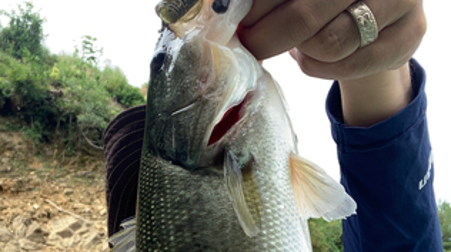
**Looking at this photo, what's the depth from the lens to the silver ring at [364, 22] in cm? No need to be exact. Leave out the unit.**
38

